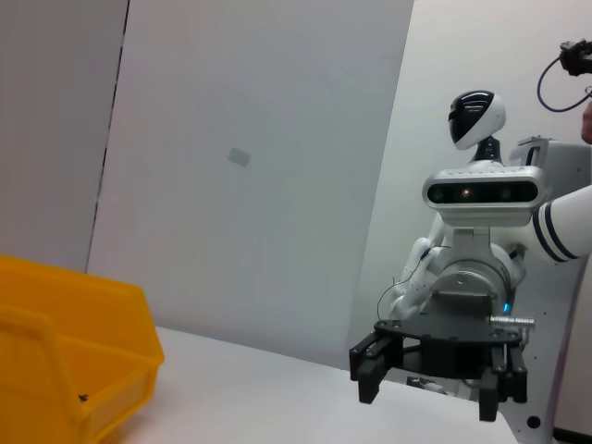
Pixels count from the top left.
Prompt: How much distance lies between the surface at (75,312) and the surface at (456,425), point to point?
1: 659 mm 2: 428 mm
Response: 2

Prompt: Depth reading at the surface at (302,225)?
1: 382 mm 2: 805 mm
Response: 2

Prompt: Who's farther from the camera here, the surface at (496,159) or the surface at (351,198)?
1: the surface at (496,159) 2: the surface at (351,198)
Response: 1

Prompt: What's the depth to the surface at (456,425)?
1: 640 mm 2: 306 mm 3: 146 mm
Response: 1

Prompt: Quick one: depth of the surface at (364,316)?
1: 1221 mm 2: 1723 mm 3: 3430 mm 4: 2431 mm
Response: 4

